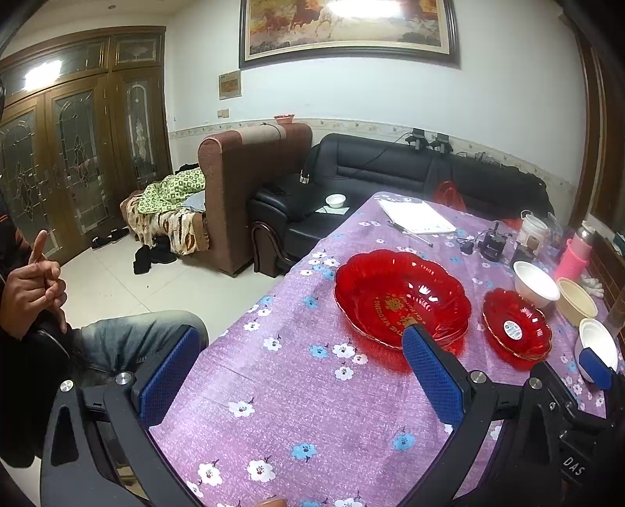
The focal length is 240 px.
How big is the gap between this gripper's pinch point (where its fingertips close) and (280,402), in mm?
144

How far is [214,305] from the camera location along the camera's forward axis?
135.7 centimetres

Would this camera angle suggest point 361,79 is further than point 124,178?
No

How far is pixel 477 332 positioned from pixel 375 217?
0.380 metres

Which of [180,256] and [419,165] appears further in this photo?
[180,256]

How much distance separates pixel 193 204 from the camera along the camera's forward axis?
1518 millimetres

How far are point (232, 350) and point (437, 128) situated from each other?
5.955 feet

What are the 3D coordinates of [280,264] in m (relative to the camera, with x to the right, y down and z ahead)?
(-0.125, 0.057, 1.500)

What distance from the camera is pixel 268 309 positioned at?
0.323 metres

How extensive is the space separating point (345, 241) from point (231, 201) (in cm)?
98.1

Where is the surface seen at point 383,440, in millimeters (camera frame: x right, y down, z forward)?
(81, 180, 172)

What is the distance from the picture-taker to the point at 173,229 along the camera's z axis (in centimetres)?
155.7

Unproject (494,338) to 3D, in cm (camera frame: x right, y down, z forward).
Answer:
(29.3, 12.6, 25.9)

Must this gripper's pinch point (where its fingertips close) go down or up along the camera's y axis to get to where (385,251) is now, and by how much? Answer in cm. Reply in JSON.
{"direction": "up", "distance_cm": 4.1}

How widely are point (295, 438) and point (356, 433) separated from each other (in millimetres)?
59

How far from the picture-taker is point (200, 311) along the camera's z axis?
4.319ft

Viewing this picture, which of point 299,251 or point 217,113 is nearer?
point 299,251

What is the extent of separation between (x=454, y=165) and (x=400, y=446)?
1607mm

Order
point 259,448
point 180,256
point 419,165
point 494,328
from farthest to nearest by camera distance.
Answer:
point 180,256, point 419,165, point 494,328, point 259,448

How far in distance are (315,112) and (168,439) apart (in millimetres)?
2066

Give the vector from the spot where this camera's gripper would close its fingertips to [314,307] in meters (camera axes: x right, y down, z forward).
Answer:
(0.020, 0.038, 0.201)

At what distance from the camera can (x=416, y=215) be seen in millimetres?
606

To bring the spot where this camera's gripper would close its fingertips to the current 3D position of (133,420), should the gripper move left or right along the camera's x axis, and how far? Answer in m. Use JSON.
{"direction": "left", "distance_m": 0.047}

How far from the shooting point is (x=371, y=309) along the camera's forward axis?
326mm

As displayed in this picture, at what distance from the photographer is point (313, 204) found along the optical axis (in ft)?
4.774

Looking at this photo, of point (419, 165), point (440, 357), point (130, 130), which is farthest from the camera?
point (130, 130)

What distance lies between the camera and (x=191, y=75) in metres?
1.997
